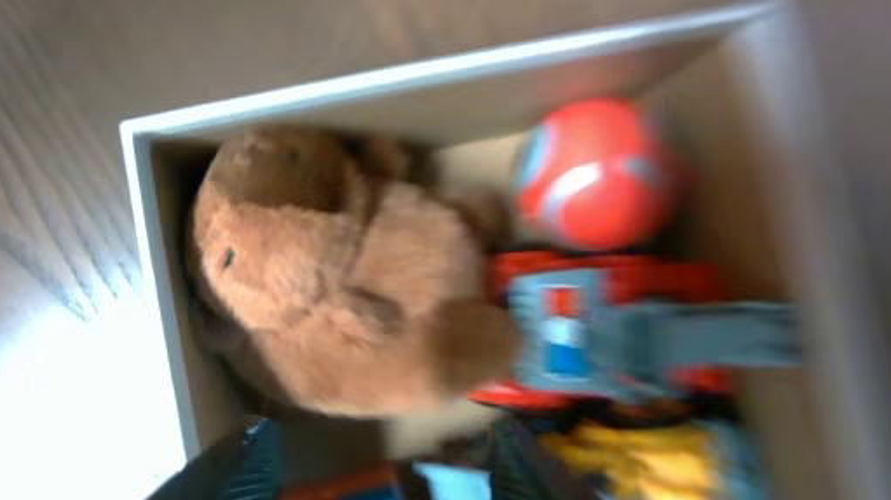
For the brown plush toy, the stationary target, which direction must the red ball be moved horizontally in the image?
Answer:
left
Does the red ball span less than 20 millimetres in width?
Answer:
no
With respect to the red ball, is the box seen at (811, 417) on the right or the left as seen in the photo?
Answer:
right
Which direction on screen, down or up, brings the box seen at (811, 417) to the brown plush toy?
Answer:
up
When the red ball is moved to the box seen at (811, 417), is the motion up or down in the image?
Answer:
down
